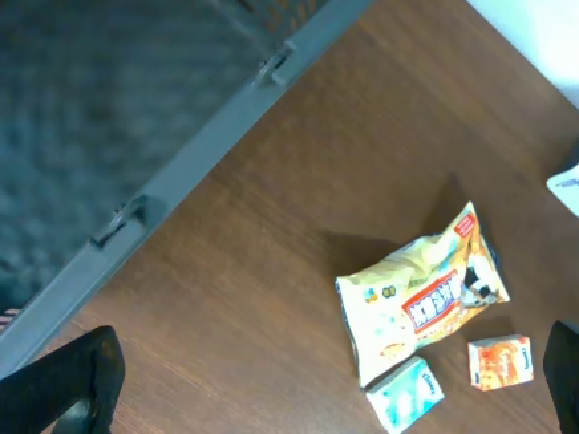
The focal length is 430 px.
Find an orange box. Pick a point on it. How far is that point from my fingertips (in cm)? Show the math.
Where the fingertips would meet: pixel (333, 349), depth: about 9.5 cm
Orange box: pixel (499, 355), depth: about 52.7 cm
Forward = object depth - fingertip depth = 52.7 - 9.5 = 43.2 cm
Right of the fingertips: about 20.0 cm
Down from the fingertips: about 16.1 cm
Total distance = sqrt(forward^2 + right^2 + down^2) = sqrt(43.2^2 + 20.0^2 + 16.1^2) = 50.3 cm
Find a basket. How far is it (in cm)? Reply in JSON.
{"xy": [104, 64], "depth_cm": 42.4}
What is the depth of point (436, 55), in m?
0.575
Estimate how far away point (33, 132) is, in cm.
39.8
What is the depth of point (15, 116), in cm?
39.5
